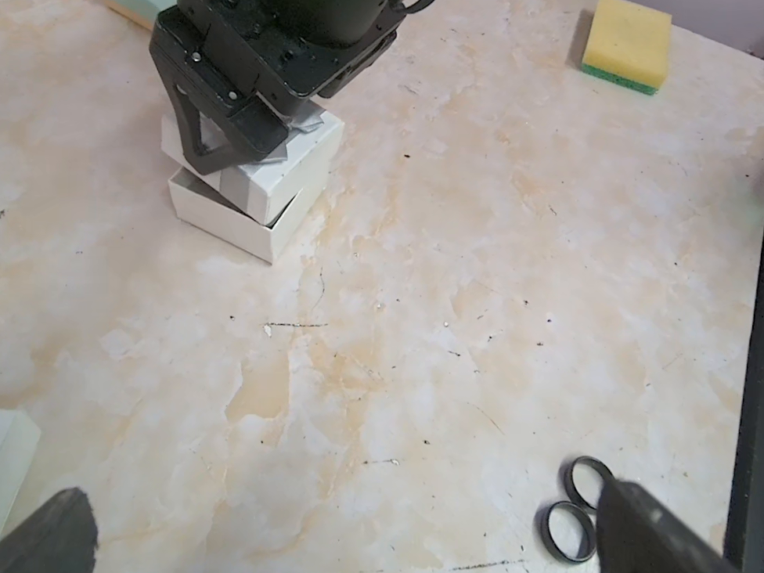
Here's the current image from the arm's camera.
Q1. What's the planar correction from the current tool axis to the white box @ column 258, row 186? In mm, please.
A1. Move 43 millimetres left and 21 millimetres down.

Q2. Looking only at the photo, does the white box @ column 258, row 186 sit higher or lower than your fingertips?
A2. In the photo, the white box @ column 258, row 186 appears higher than the fingertips.

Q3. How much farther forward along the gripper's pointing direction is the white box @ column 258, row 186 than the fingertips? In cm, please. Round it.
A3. Approx. 19 centimetres.

